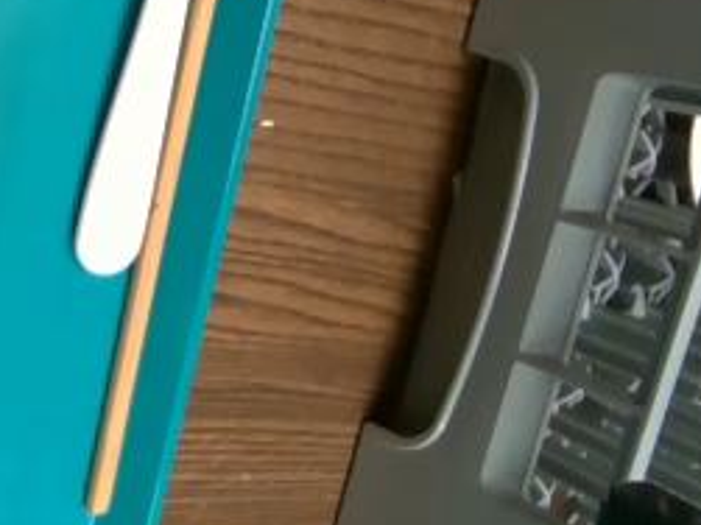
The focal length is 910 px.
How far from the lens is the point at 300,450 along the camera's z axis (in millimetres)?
357

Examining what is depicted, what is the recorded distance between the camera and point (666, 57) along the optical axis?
0.306 meters

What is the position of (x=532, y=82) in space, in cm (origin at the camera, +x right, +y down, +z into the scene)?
(6.2, -6.4, 33.3)

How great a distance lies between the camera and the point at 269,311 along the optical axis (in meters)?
0.322

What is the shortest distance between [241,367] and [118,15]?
0.442 feet

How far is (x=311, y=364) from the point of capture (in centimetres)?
34.6

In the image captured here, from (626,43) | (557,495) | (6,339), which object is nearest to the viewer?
(6,339)

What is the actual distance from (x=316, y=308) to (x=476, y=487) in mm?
86

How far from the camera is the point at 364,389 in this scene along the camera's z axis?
373 millimetres

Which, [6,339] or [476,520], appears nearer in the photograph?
[6,339]

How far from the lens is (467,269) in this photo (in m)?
0.359

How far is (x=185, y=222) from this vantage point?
0.269 m

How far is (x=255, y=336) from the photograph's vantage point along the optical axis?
32.1 centimetres

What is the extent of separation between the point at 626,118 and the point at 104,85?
175mm

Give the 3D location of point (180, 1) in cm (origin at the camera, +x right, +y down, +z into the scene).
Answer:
(-4.7, -7.2, 24.4)

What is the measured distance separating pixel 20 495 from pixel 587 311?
197mm

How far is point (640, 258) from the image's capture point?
1.049 ft

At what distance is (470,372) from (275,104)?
0.415 ft

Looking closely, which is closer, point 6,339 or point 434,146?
point 6,339

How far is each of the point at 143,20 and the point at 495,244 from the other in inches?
6.41

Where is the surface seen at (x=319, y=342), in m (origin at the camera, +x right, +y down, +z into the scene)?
(-0.013, 0.029, 0.346)

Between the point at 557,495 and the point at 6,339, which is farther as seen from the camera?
the point at 557,495

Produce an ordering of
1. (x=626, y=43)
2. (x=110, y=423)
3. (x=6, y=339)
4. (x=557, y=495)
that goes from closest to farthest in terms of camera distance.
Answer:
(x=6, y=339) → (x=110, y=423) → (x=626, y=43) → (x=557, y=495)
